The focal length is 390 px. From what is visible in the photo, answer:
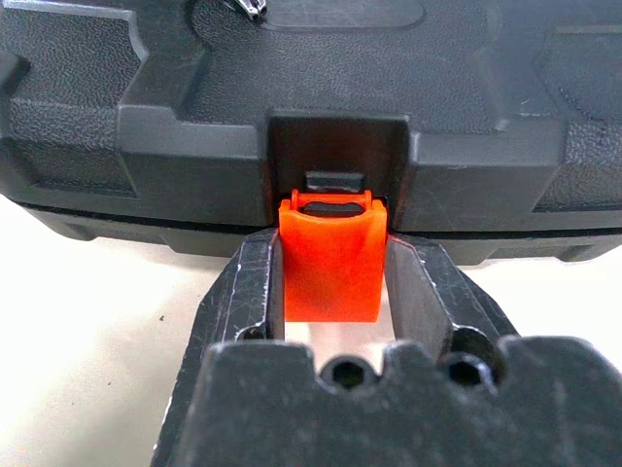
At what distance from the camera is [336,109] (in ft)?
0.295

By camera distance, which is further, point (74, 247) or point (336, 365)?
point (74, 247)

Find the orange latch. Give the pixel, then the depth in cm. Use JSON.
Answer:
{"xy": [332, 259], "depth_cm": 9.8}

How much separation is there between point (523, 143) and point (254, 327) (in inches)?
2.89

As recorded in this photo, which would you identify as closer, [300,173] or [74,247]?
[300,173]

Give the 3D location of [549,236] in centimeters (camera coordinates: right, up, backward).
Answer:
(6.9, -0.1, -10.9)

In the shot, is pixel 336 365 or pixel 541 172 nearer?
pixel 336 365

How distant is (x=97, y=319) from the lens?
0.126 metres

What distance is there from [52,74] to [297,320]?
0.302ft

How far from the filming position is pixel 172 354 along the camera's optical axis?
0.119 meters

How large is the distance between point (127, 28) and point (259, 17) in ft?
0.123

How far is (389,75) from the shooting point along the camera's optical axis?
0.098 meters

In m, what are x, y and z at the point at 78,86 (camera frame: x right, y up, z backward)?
(-0.057, 0.037, -0.095)

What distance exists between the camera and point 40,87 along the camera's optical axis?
95 millimetres

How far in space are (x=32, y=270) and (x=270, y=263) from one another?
0.106 meters

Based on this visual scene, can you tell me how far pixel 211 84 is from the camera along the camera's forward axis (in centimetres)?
9.6

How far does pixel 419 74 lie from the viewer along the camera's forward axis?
0.098 metres

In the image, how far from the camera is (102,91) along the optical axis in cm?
9.4
